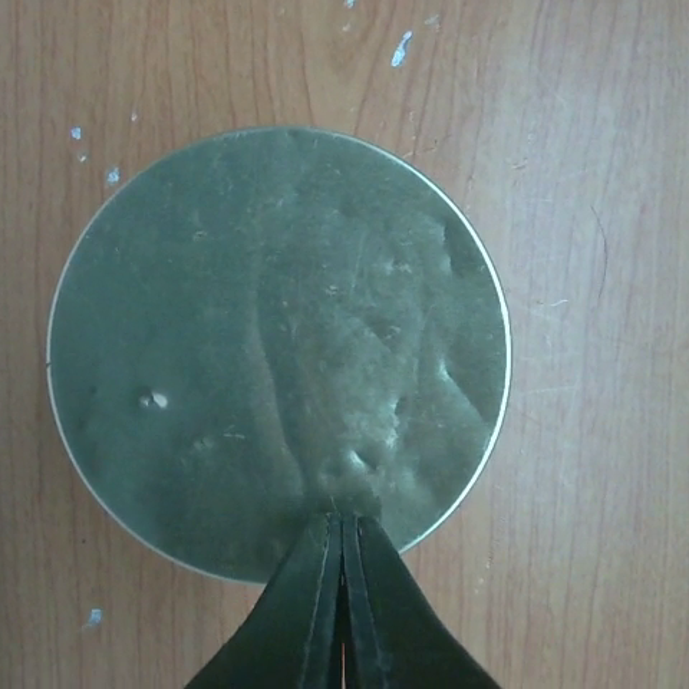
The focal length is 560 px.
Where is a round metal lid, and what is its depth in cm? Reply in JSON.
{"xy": [279, 336], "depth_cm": 9.9}
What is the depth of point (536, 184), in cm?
16.2
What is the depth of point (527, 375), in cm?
16.8
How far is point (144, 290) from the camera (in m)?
0.097
